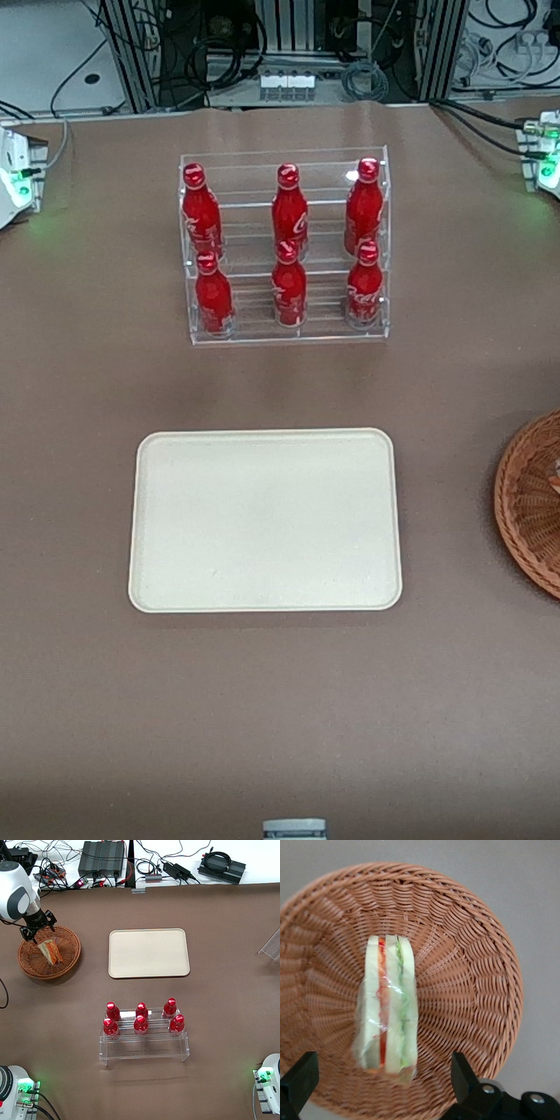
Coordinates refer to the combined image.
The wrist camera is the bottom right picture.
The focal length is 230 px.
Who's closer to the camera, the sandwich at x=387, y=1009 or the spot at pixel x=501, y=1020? the sandwich at x=387, y=1009
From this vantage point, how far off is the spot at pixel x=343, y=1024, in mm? 285 millimeters
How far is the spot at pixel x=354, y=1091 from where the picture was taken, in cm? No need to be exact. 28 centimeters
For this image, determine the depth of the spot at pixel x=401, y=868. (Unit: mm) 216 millimeters
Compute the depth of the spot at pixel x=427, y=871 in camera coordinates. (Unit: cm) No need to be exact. 22 centimeters
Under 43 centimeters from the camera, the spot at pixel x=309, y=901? yes
